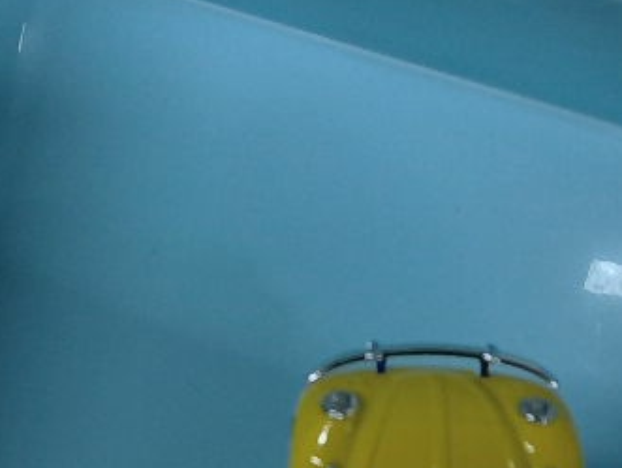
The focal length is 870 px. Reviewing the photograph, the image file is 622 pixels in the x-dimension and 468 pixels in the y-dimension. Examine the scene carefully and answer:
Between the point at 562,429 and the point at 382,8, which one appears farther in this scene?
the point at 382,8

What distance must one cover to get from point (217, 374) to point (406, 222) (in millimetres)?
79

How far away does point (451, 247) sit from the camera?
11.08 inches

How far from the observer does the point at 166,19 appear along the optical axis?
281 mm

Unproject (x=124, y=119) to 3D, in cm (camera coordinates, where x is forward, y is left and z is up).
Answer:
(28.3, 6.0, 3.7)

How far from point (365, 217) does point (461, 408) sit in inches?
5.39

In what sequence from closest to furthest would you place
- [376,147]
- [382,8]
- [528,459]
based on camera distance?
[528,459] → [382,8] → [376,147]

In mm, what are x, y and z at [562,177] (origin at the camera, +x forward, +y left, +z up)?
(280, -82, 18)

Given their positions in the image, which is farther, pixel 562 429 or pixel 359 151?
pixel 359 151

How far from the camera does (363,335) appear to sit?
283 mm

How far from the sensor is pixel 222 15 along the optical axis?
281mm

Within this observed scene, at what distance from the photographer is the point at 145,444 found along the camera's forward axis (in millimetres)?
287

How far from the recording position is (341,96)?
281 millimetres

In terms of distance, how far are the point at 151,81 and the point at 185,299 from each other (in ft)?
0.23

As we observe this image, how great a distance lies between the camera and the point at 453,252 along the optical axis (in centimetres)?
28.1

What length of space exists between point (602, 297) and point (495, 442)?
0.495 ft

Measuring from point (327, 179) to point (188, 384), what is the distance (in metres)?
0.08

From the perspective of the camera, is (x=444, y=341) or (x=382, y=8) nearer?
(x=382, y=8)

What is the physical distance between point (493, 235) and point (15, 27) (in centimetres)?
16.9

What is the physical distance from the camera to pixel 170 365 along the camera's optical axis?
0.28 meters

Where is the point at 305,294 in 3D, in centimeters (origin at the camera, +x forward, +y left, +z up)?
(28.3, 0.2, -2.0)

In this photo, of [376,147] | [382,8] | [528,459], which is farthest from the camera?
[376,147]

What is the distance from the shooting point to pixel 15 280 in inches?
11.25
